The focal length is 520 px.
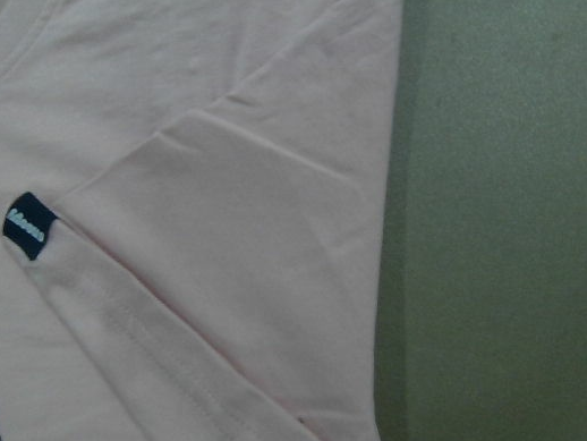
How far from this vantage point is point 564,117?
176mm

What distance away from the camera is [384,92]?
0.187m

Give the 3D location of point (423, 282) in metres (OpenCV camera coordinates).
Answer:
(0.044, 0.021, 0.176)

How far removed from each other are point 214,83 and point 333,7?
52 mm

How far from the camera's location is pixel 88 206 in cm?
19.9

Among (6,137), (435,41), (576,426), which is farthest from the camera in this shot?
(6,137)

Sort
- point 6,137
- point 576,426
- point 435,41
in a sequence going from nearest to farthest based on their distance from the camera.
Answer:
point 576,426, point 435,41, point 6,137

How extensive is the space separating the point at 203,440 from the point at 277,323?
0.047m

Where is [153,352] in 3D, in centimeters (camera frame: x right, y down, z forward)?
(-4.9, 4.7, 18.5)

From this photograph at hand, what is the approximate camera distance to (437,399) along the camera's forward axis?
0.556 feet

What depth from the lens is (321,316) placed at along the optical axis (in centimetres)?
17.8

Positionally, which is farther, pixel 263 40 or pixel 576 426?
pixel 263 40

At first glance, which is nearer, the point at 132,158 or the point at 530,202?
the point at 530,202

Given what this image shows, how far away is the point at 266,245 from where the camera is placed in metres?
0.185

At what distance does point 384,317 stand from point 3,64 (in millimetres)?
181

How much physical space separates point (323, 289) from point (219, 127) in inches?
2.80

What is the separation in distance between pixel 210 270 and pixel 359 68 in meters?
0.090

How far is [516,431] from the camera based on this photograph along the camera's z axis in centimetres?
16.4

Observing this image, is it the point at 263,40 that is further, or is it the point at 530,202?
the point at 263,40

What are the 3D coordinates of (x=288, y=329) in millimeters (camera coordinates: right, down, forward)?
(-2, 37, 178)

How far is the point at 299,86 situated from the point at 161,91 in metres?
0.053

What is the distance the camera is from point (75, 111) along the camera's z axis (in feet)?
0.679

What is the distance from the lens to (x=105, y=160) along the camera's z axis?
201 millimetres
